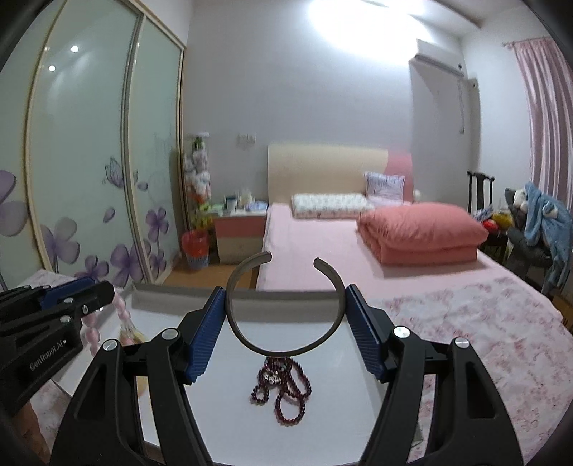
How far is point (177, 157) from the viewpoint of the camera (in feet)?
6.140

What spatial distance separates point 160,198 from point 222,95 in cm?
113.9

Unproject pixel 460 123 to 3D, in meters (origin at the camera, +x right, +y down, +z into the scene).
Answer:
(2.128, -1.339, 1.822)

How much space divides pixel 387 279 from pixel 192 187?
5.713 ft

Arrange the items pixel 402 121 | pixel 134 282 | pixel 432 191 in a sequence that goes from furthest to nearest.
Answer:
pixel 432 191
pixel 402 121
pixel 134 282

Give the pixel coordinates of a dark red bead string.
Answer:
(283, 387)

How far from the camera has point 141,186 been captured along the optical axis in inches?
52.22

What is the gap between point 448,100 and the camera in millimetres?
1739

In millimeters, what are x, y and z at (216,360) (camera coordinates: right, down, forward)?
(-71, 130, 191)

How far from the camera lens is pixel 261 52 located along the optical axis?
1634mm

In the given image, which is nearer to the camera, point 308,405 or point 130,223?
point 308,405

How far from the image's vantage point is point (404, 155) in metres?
1.930

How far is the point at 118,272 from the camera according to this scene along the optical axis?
1085 millimetres

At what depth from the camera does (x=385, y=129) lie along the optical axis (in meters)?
1.890

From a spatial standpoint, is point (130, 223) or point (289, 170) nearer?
point (130, 223)

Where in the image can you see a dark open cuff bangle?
(286, 349)

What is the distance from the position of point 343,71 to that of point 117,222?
7.595ft

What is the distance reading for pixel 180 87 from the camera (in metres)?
1.666

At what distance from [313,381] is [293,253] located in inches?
38.50

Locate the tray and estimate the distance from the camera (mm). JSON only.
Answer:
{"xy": [239, 302], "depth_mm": 272}
